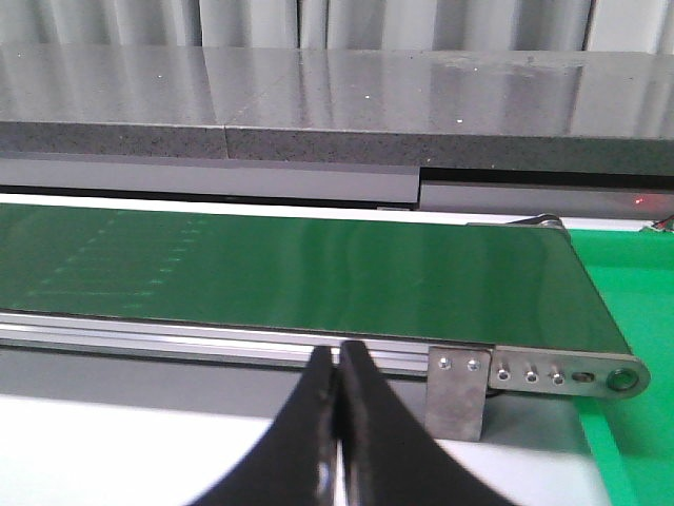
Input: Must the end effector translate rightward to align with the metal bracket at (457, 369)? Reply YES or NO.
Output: YES
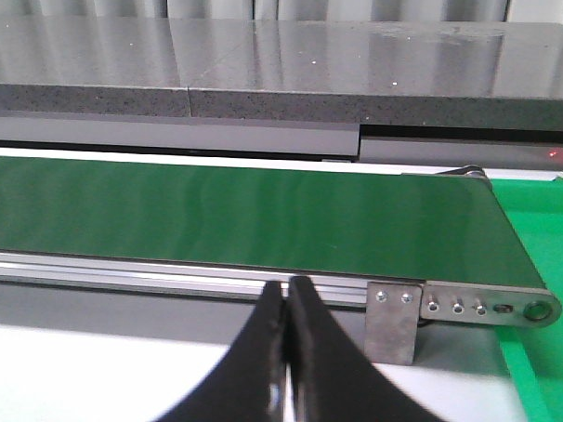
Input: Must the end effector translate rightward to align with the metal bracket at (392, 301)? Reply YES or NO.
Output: YES
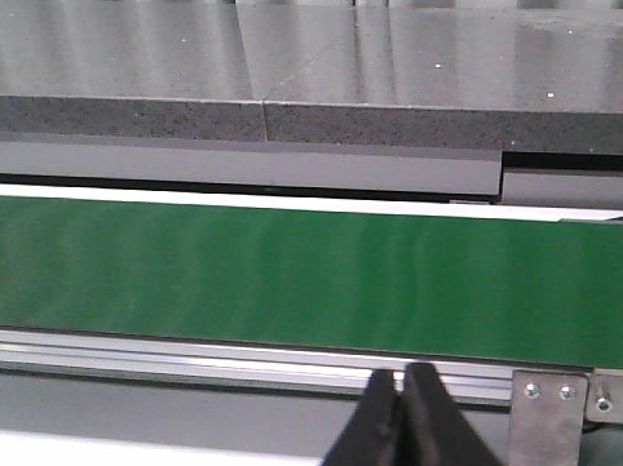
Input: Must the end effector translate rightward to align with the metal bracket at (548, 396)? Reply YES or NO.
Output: YES
